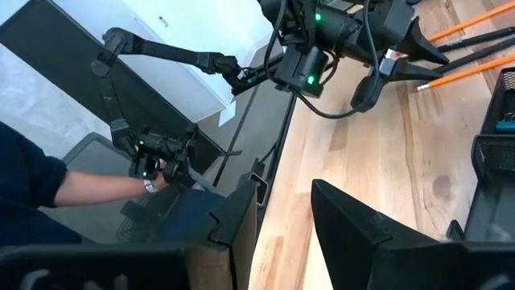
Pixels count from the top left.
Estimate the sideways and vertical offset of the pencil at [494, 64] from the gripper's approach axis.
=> Right: 0.285 meters, then up: 0.037 meters.
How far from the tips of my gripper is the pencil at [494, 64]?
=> ~0.382 meters.
